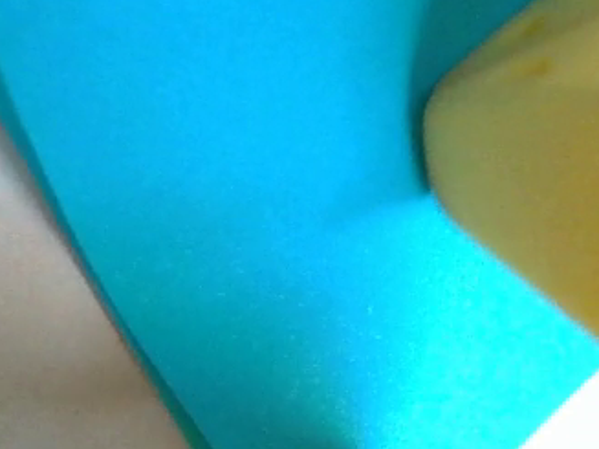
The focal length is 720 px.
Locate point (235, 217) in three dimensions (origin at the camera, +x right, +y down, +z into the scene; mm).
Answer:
(-6, -1, 72)

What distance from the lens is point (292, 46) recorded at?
7.1 centimetres

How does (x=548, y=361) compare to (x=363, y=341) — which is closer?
(x=363, y=341)

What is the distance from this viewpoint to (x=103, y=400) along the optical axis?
69mm

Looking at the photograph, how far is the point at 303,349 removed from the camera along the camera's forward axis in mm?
81

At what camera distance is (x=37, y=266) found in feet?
0.207

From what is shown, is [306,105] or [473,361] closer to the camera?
[306,105]

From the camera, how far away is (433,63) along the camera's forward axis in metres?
0.082

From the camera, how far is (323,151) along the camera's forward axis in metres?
0.076

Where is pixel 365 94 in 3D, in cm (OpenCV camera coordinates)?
(0.7, -1.4, 7.7)

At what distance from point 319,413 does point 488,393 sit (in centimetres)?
3.0

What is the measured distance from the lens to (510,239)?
76mm

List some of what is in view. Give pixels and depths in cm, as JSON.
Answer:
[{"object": "sheet", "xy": [255, 175], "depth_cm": 7.2}]

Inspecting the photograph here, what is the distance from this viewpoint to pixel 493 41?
0.274 feet

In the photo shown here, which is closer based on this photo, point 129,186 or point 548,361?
point 129,186

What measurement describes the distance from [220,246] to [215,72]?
0.017 m

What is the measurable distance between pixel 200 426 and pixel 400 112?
0.132 ft

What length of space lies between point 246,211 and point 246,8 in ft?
0.063
